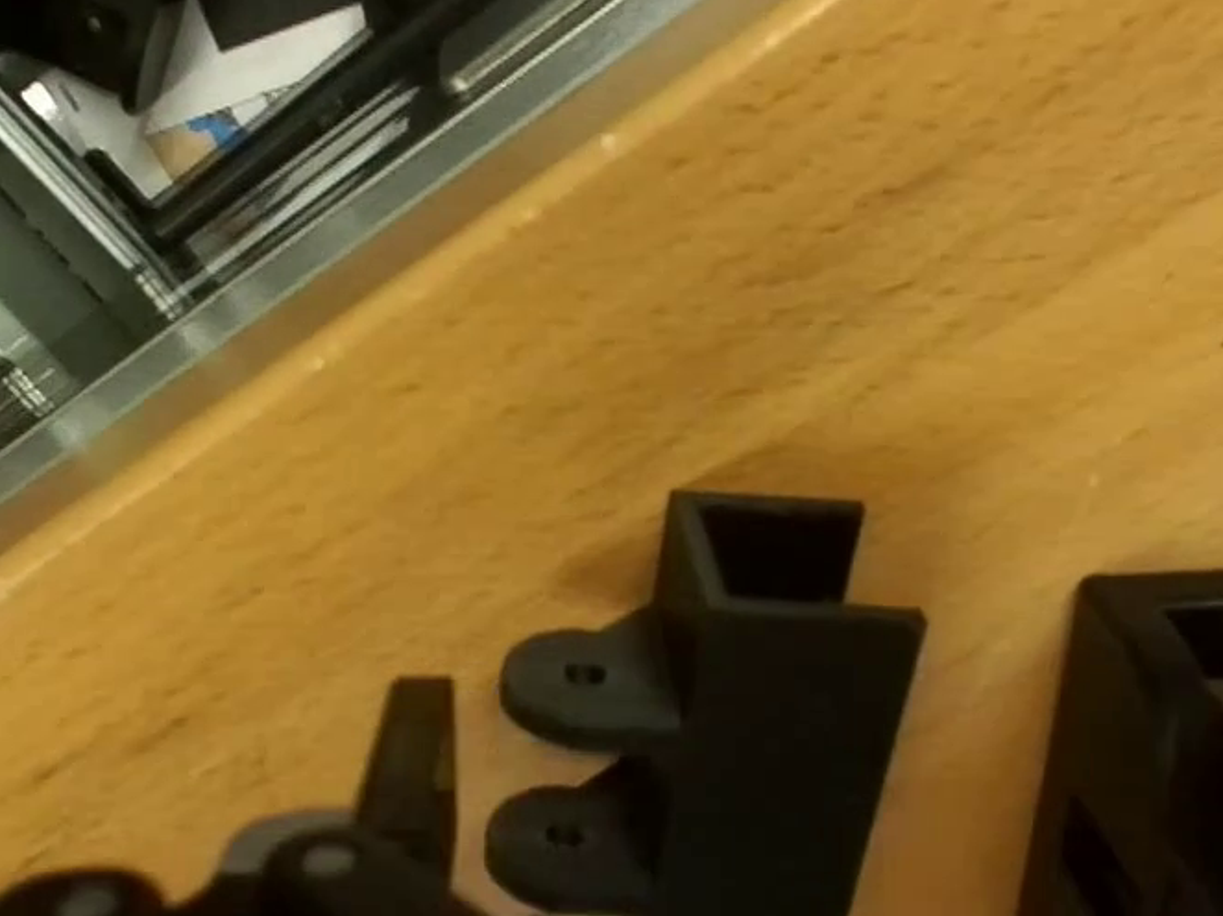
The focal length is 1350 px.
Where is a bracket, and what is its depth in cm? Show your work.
Position in the image: (734, 686)
Edges: (501, 681), (881, 784)
Size in pixels = √((881 − 501)² + (784 − 681)²) = 394 px
Physical size ≈ 5.7 cm
Distance from the camera = focal length × physical size / size in pixels = 1350 × 5.7 / 394 = 19.5 cm
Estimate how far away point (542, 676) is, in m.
0.20
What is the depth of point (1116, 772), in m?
0.21
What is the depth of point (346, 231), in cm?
23.9
